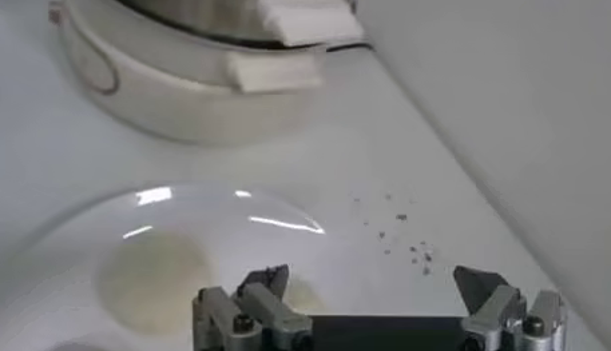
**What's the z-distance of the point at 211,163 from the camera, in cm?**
45.8 centimetres.

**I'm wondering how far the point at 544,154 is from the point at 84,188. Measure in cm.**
49.5 centimetres.

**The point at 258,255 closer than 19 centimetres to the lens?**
No.

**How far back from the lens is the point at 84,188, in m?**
0.407 metres.

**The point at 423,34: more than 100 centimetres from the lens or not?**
No.

